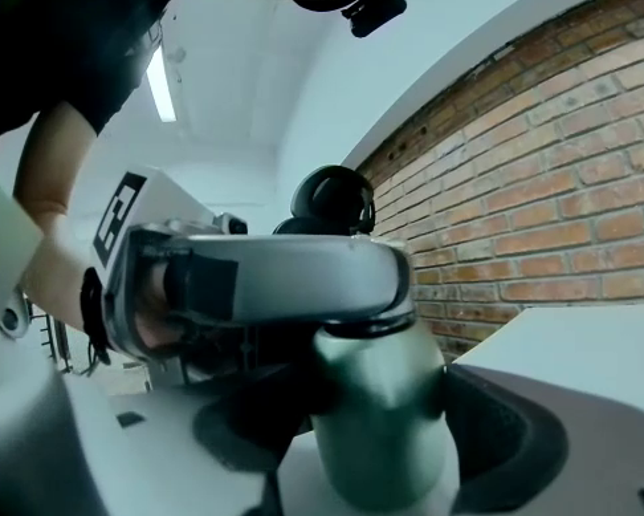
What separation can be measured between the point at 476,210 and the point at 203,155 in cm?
424.7

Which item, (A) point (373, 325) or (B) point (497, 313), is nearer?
(A) point (373, 325)

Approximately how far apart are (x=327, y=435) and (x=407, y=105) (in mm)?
832

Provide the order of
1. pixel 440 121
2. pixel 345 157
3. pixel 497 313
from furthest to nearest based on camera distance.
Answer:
1. pixel 345 157
2. pixel 440 121
3. pixel 497 313

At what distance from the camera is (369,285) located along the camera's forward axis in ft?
0.197

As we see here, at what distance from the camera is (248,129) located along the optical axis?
324.5 centimetres

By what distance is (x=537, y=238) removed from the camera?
0.950 feet

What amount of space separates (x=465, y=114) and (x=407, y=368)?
72.7cm

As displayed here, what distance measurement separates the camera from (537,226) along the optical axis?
0.944 feet

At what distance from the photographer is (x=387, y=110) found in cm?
59.3

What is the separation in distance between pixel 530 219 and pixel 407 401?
1.727 ft

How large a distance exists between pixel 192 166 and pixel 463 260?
4191mm

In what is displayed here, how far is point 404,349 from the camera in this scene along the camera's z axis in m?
0.072

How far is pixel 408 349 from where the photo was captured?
0.072 m

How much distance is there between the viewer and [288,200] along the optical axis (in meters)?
2.414

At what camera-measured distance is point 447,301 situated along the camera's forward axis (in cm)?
55.7

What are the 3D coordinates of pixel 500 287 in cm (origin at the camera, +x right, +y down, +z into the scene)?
(45.9, 7.5, 38.4)

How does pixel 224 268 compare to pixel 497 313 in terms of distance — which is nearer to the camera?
pixel 224 268

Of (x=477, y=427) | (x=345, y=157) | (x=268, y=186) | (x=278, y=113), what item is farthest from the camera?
(x=268, y=186)

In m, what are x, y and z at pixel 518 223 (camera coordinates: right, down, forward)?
(0.466, -0.092, 0.332)

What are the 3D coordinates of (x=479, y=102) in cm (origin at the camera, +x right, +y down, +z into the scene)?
(43.1, -47.3, 38.3)

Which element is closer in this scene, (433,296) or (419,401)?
(419,401)

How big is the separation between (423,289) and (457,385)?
680 mm
